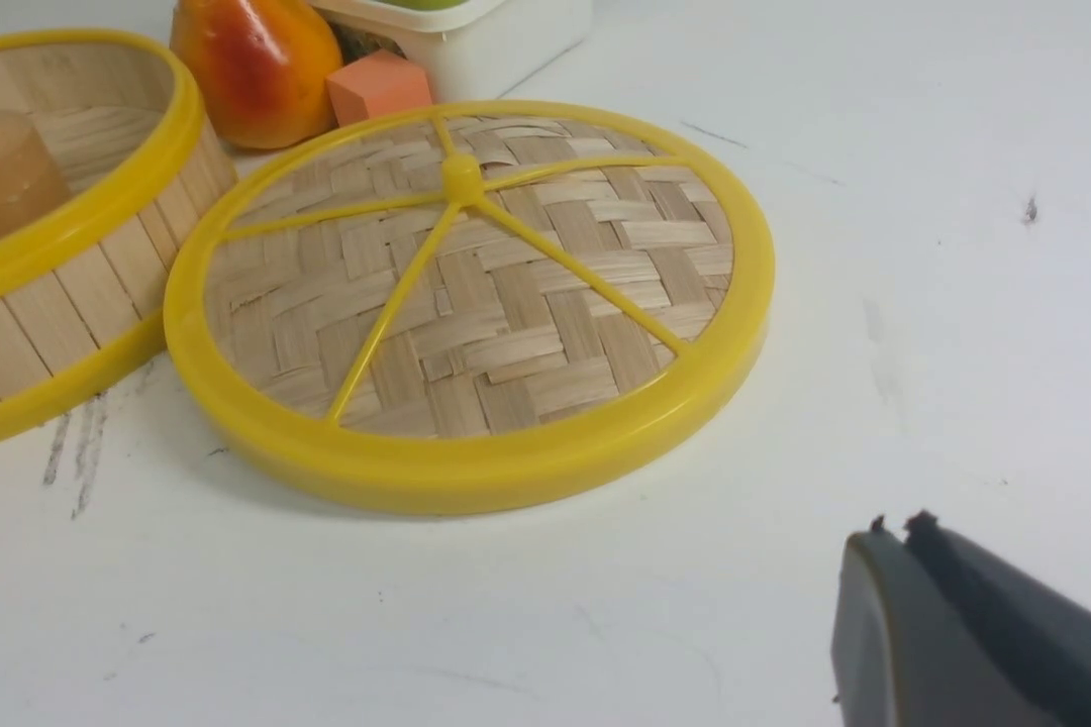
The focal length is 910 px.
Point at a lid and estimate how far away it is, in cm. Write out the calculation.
Location: (467, 306)
Edges: (179, 369), (770, 245)
Span in pixels = √((770 - 179)² + (369 - 245)²) = 604 px
True span ≈ 20.7 cm
Distance from the camera = focal length × true span / span in pixels = 910 × 20.7 / 604 = 31.2 cm
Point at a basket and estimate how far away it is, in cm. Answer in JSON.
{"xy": [18, 326], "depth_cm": 32.1}
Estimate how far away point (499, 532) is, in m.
0.279
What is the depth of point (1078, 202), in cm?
34.5
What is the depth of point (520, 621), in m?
0.257
